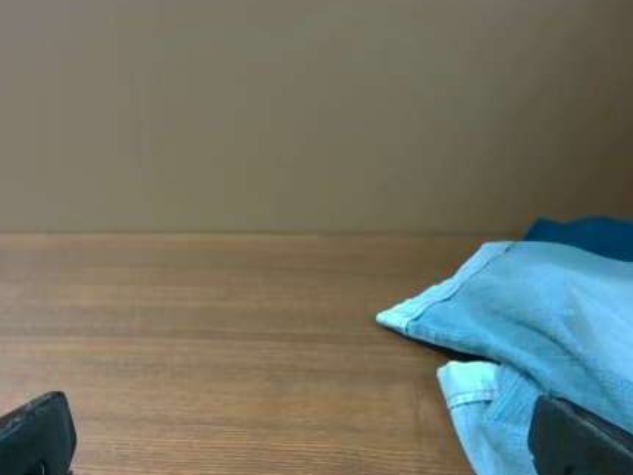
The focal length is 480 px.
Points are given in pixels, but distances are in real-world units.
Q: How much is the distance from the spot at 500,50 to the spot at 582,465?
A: 534 millimetres
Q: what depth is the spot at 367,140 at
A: I'd estimate 581 millimetres.
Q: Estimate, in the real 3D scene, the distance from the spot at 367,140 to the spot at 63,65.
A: I'd say 364 millimetres.
